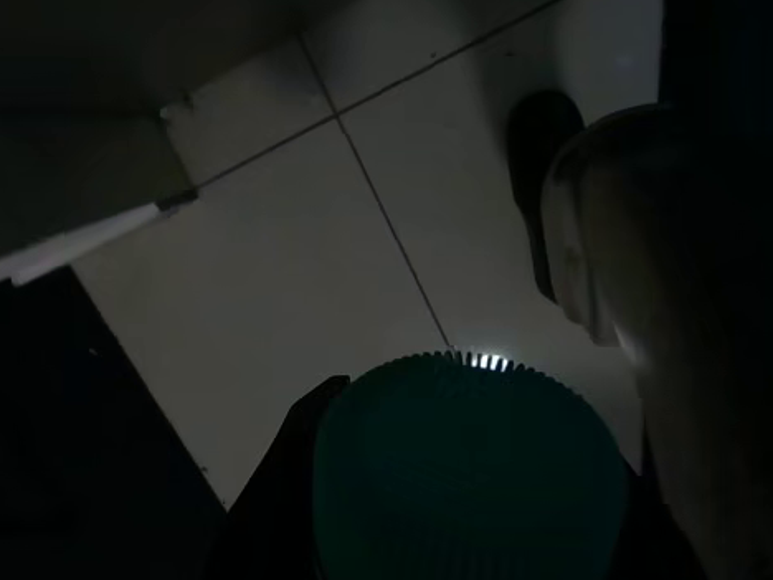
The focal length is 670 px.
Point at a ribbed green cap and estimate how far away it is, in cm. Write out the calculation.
Pixel: (471, 491)
Opposite edges: (315, 483), (613, 543)
Size in the image = √((613 − 315)² + (543 − 483)²) = 304 px
Physical size ≈ 3.1 cm
Distance = focal length × physical size ÷ size in the image = 670 × 3.1 ÷ 304 = 6.8 cm
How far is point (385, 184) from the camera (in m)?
0.62
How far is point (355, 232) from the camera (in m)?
0.64
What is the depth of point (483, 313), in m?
0.65
